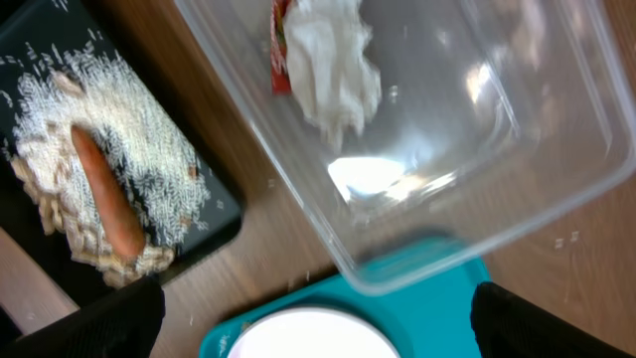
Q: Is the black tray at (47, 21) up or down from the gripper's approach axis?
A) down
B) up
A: B
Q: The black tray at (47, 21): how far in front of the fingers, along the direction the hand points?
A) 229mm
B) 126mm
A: A
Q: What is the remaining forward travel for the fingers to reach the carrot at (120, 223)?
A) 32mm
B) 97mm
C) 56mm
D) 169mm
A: D
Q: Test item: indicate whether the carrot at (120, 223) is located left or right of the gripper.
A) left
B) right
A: A
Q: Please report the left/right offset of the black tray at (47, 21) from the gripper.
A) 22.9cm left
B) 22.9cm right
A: A
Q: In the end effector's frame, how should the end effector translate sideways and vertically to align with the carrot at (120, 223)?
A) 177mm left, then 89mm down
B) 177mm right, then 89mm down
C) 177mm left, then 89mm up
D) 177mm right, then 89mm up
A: A
